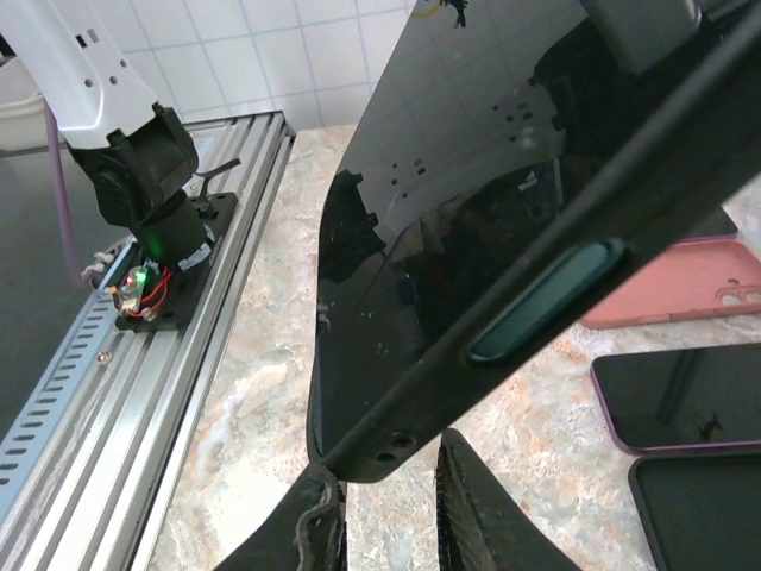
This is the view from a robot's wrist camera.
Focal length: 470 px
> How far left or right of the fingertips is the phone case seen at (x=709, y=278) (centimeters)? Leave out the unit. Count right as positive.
25.0
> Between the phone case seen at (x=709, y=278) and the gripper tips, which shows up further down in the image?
the gripper tips
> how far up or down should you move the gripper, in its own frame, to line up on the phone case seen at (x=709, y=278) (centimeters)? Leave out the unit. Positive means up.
-8.1
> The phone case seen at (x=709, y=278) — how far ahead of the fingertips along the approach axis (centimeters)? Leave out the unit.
26.2
